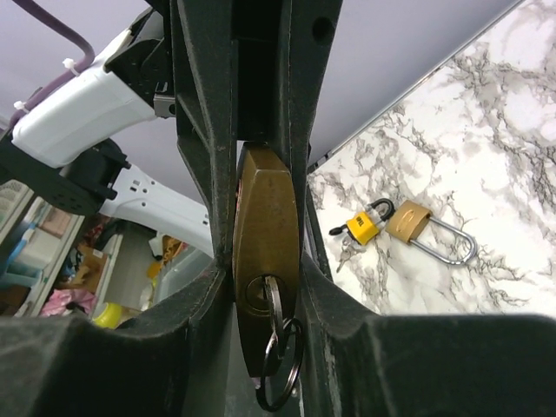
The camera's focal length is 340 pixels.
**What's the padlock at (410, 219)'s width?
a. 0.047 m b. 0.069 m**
a

